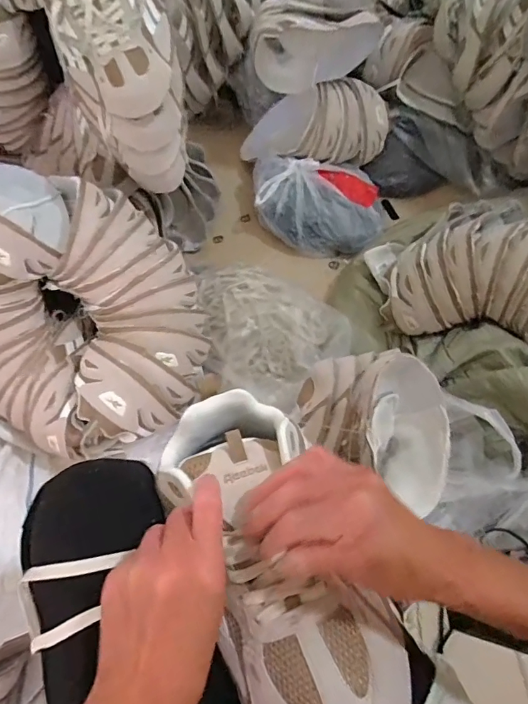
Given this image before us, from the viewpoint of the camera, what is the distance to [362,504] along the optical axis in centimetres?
24.3

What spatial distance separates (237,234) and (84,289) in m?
0.438

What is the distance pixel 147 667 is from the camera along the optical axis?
0.222 metres

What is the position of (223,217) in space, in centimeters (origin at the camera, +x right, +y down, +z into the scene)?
(-9.1, -30.3, 101.2)

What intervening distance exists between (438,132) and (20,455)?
1000 mm

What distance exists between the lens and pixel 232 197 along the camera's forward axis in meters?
1.015

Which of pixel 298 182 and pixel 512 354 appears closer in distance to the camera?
pixel 512 354

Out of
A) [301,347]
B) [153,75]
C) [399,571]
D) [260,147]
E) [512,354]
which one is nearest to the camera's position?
[399,571]

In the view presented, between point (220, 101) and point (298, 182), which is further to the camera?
point (220, 101)

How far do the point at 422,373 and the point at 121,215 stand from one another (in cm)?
47.8

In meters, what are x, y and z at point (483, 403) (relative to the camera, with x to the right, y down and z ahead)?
(0.330, 0.077, 0.676)

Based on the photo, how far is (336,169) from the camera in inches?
35.76

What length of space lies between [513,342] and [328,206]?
1.412 feet

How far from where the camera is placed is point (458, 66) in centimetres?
89.3

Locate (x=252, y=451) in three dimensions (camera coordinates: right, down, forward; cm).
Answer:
(-0.9, 7.5, 34.0)

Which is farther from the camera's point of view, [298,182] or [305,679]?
[298,182]

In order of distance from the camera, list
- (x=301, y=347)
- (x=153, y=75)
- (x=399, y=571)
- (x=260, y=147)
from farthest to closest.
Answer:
(x=260, y=147)
(x=301, y=347)
(x=153, y=75)
(x=399, y=571)

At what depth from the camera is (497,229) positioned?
672 millimetres

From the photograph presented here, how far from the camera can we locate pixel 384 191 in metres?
0.995

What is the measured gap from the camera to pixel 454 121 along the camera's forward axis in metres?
0.938

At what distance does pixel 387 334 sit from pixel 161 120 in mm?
483

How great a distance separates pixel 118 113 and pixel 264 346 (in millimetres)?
415

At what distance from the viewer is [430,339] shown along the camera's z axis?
28.90 inches
